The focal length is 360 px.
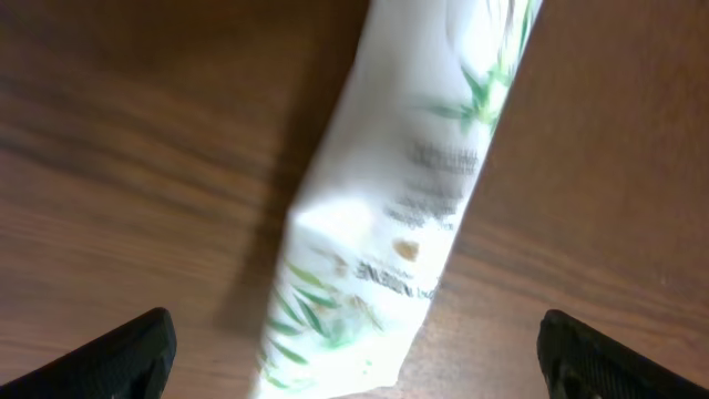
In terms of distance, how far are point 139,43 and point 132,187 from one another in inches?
1.94

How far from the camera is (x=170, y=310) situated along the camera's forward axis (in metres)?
0.143

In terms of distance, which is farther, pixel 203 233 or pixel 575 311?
pixel 575 311

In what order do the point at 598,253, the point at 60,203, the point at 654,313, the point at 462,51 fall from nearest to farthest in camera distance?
1. the point at 462,51
2. the point at 60,203
3. the point at 598,253
4. the point at 654,313

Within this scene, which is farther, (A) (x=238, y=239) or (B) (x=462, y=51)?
(A) (x=238, y=239)

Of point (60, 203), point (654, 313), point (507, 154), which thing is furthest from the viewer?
point (654, 313)

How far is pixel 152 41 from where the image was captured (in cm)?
11.8

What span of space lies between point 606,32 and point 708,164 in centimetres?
10.2

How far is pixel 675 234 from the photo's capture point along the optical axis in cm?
19.9

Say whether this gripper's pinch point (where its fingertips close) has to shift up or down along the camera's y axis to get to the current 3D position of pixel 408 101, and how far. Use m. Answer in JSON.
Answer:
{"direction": "up", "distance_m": 0.065}

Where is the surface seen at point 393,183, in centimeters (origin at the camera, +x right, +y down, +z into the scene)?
(1.4, -0.5, 12.0)

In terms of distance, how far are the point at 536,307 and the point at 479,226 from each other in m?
0.063

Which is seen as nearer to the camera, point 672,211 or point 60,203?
point 60,203

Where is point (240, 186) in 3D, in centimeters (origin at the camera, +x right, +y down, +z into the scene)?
(-4.2, -0.4, 13.7)

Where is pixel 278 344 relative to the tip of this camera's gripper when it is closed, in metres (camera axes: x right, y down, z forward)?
(-0.029, 0.024, 0.050)

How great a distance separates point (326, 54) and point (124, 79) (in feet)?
0.226

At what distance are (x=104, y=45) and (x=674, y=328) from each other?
325mm

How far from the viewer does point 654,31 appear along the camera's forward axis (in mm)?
162

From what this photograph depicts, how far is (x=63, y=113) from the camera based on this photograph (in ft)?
0.386

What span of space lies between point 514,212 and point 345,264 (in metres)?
0.091

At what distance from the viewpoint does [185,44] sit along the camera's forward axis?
12.1 centimetres

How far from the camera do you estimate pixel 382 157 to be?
0.118m

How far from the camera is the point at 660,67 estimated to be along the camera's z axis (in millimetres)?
168

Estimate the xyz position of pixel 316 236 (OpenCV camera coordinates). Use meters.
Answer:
(-0.012, 0.013, 0.127)

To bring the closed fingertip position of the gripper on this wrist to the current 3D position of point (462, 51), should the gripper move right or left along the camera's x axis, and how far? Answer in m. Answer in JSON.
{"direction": "right", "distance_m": 0.033}

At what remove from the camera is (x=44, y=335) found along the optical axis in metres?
0.135

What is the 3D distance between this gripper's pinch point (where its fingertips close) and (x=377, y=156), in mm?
55
